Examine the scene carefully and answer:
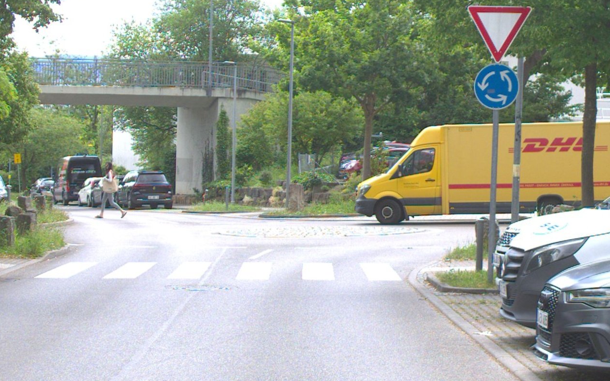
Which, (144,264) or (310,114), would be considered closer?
(144,264)

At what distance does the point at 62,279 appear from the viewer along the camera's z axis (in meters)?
24.2

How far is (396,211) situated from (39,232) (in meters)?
15.5

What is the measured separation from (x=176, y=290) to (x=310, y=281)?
8.56 feet

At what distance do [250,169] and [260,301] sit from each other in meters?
50.2

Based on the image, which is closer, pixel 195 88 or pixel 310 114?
pixel 310 114

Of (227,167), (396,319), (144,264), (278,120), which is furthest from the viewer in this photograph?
(227,167)

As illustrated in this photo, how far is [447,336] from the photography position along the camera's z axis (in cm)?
1618

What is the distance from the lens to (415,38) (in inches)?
2078

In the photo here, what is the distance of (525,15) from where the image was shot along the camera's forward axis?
2147 centimetres

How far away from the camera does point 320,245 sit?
33.4 m

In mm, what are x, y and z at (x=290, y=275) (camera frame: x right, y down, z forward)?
(-231, 1297, 25379)

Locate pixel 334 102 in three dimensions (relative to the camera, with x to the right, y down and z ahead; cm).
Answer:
(119, -355, 6730)

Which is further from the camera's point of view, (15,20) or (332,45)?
(332,45)

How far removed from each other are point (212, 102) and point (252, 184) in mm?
8188

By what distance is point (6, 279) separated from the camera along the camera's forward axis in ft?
77.8

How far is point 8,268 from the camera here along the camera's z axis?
1005 inches

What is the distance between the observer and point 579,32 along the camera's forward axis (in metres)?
21.7

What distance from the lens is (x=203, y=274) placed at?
82.9 feet

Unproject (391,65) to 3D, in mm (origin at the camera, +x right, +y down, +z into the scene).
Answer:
(2814, -4035, 53538)

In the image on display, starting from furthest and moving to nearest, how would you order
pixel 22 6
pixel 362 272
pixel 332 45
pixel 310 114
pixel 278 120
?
pixel 278 120, pixel 310 114, pixel 332 45, pixel 362 272, pixel 22 6

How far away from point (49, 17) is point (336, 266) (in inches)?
296

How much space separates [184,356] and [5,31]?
823 centimetres
